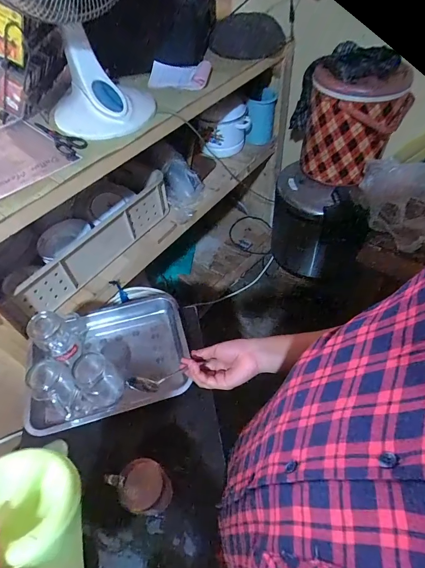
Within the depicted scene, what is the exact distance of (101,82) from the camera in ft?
2.711

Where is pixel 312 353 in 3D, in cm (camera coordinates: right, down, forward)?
(10.2, 7.0, 33.4)

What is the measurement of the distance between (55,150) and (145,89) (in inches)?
13.86

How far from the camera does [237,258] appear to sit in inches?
68.59

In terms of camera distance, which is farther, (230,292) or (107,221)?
(230,292)

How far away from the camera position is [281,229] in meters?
1.176

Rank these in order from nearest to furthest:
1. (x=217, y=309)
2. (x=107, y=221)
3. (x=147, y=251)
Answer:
(x=107, y=221), (x=147, y=251), (x=217, y=309)

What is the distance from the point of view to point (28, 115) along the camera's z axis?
858 mm

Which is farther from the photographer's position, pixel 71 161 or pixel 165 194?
pixel 165 194

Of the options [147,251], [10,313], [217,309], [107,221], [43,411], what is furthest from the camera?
[217,309]

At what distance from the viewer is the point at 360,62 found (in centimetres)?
101.8

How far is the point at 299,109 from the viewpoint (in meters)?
1.264

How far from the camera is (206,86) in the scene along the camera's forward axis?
0.947 meters

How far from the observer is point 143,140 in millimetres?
848

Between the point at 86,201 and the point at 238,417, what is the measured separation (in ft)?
2.545

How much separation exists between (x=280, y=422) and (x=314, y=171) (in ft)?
3.620

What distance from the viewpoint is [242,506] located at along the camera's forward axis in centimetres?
33.3

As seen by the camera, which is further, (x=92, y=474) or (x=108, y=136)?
(x=108, y=136)

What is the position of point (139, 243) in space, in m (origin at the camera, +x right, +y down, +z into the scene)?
(-0.232, -0.128, 1.048)

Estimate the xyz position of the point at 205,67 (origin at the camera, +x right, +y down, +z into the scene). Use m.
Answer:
(-0.023, -0.660, 1.011)

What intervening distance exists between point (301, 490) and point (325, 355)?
11.7 centimetres

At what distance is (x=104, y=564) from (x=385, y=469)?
564 mm

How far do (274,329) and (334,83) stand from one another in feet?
3.845
